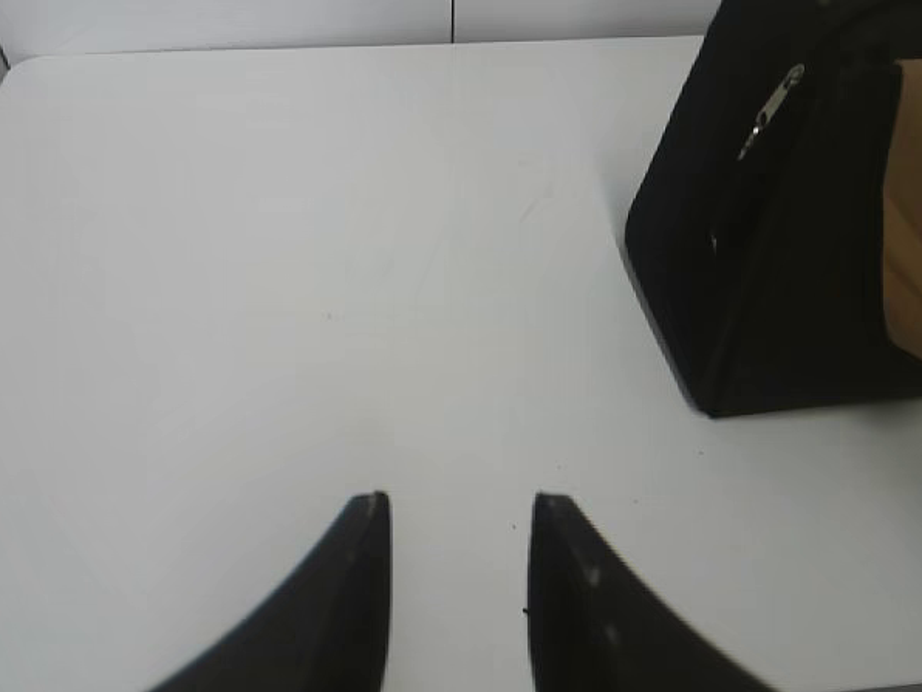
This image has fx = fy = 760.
Question: If the robot grabbed at the view's centre and missed the zipper located at column 769, row 112, which way should the next attempt move, left or right?
Answer: right

Question: If you kept only the pixel columns with index below width / 2, would the part of the black bag located at column 754, row 248 still be visible?
Answer: no

Question: Is the claim 'the zipper located at column 769, row 112 is not on the left side of the photo' correct?
Answer: yes

